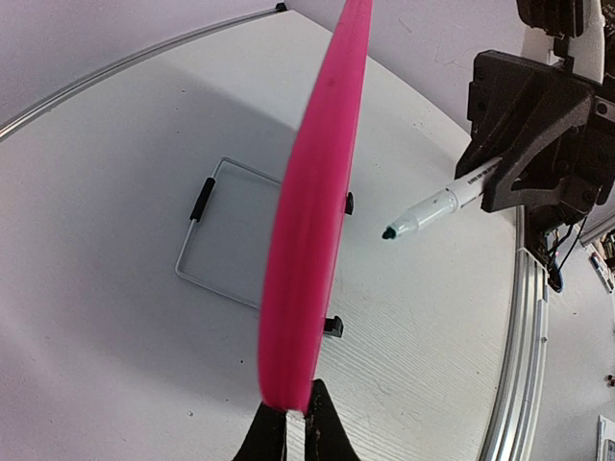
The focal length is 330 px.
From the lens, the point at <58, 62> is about 12.7 inches away.
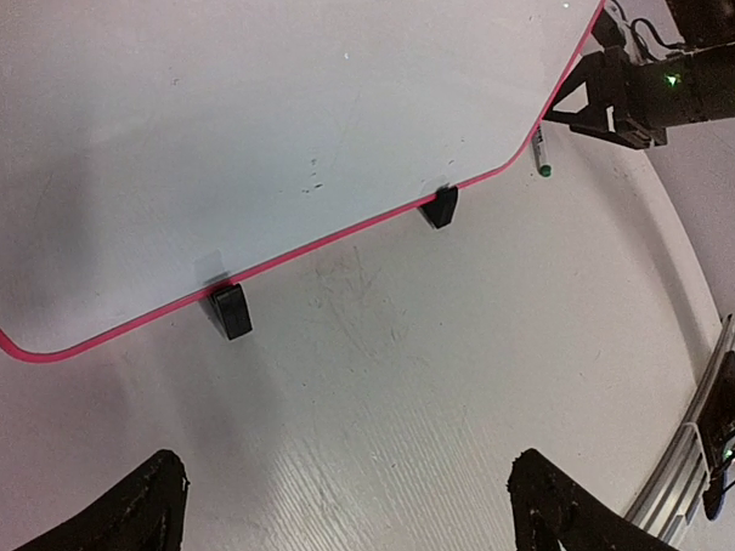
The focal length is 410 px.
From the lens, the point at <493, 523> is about 9.0 inches away.
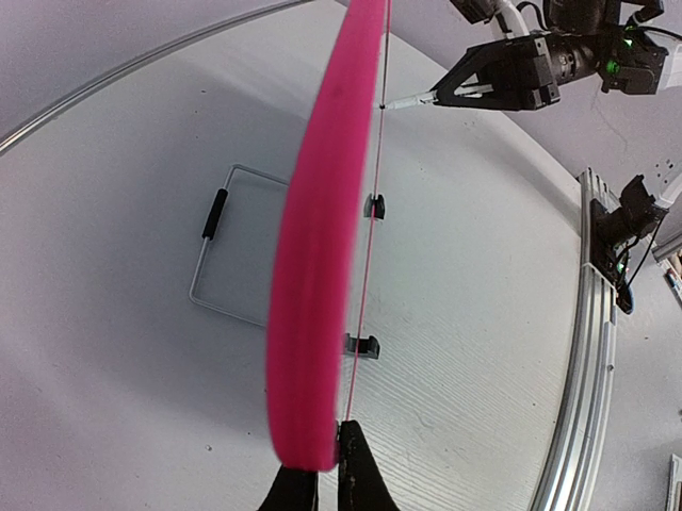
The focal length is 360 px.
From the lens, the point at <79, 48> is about 12.9 inches away.
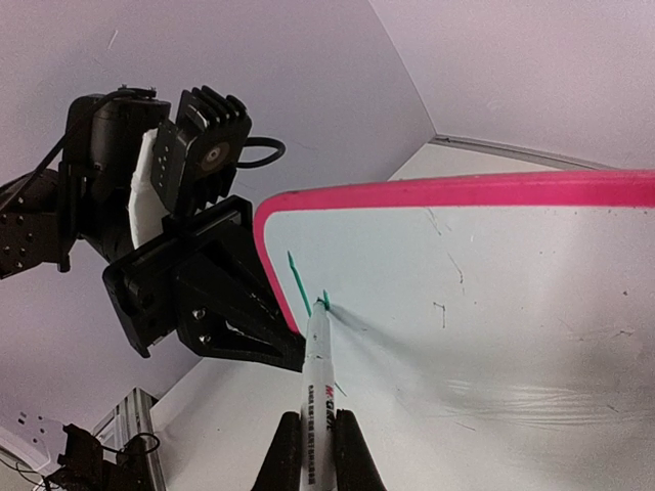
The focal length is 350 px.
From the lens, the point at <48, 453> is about 11.0 inches away.
